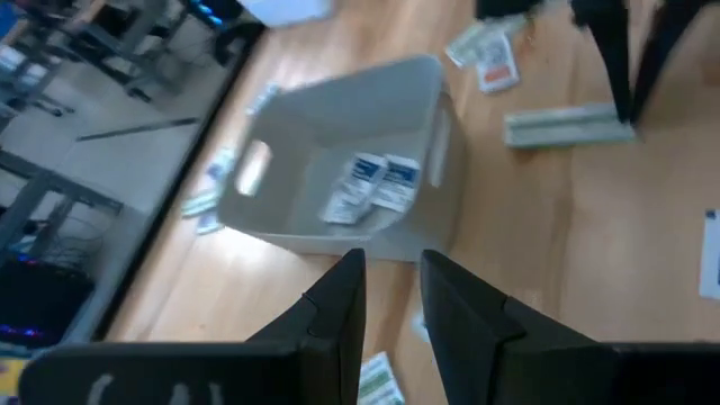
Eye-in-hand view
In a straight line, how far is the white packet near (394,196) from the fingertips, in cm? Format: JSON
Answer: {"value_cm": 20.9}
